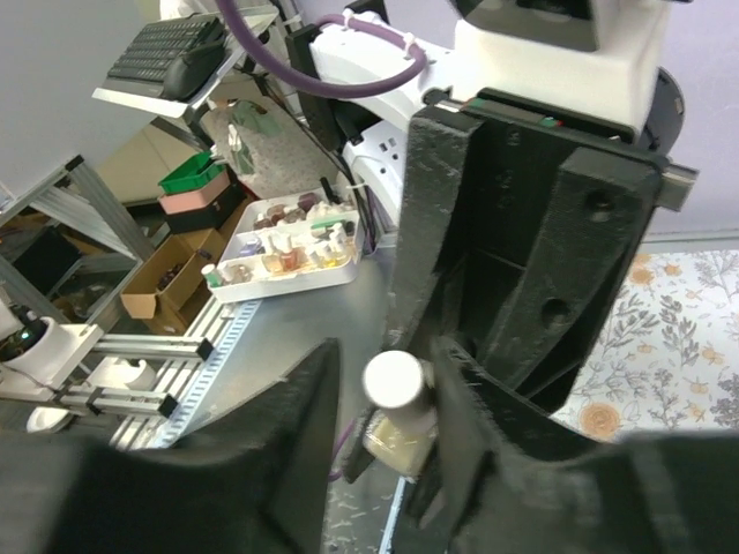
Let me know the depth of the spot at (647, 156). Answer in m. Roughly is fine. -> About 0.13 m.
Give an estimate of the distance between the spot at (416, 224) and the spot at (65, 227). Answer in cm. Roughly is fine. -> About 290 cm.
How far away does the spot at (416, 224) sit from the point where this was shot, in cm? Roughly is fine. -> About 16 cm.
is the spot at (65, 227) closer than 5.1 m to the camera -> Yes.
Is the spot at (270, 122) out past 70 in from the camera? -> No.
